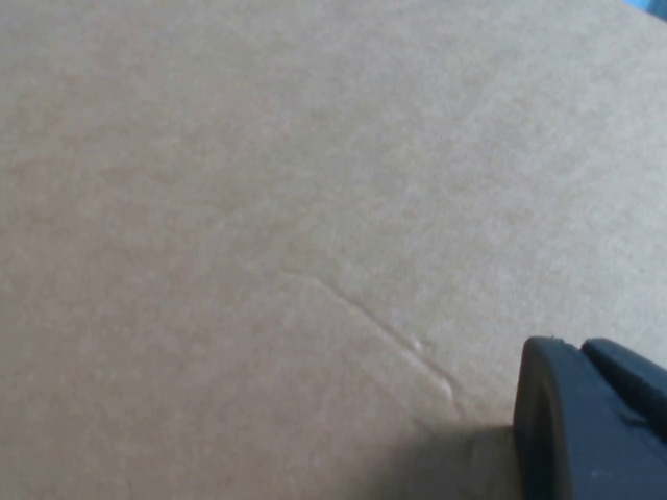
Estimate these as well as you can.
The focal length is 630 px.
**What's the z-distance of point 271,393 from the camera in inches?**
Estimated at 4.7 inches.

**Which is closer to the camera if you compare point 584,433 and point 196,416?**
Point 584,433 is closer to the camera.

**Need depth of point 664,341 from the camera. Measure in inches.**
The camera is 5.2 inches from point 664,341.

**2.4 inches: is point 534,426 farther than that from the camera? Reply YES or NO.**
YES

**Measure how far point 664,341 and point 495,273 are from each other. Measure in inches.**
The distance is about 1.4 inches.

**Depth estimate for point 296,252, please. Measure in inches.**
Roughly 5.4 inches from the viewpoint.

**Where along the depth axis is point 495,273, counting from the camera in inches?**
It's 5.5 inches away.

